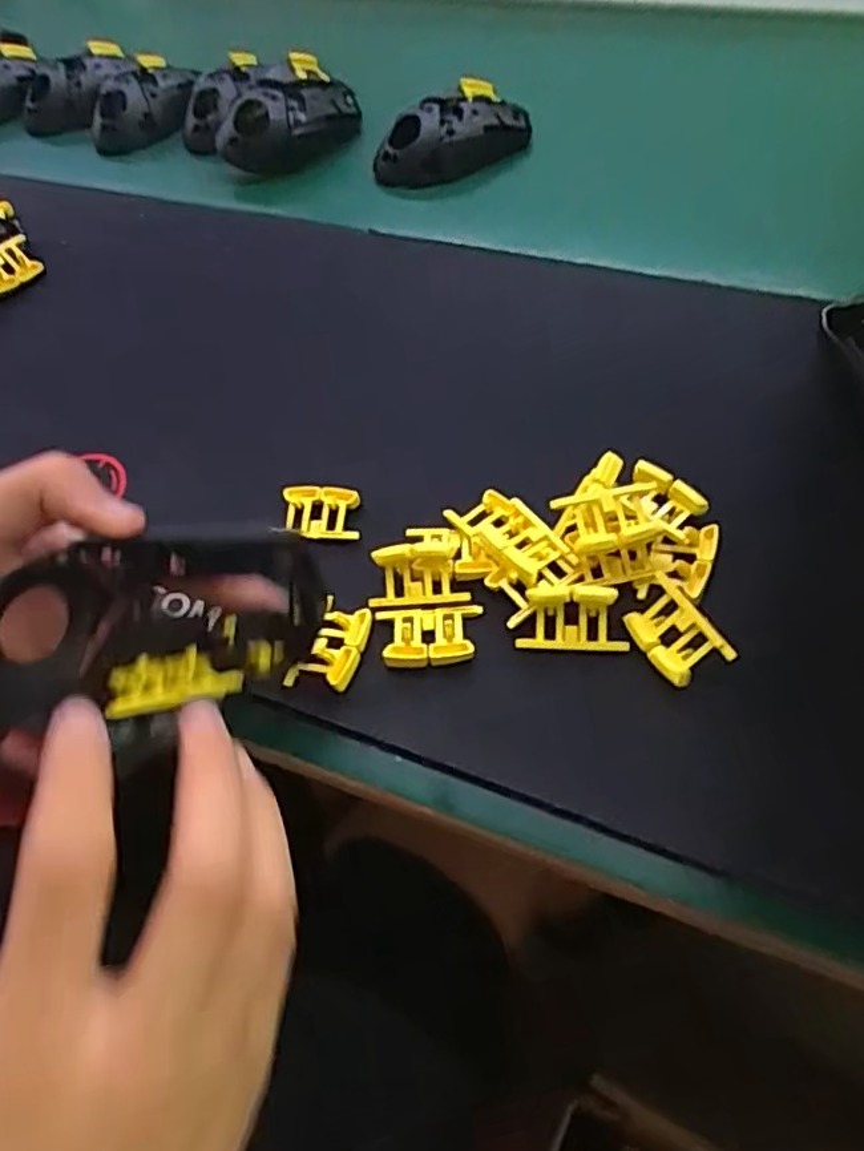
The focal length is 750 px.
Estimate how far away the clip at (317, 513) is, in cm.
35.3
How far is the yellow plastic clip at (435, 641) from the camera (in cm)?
31.1
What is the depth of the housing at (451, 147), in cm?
52.0
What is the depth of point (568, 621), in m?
0.298
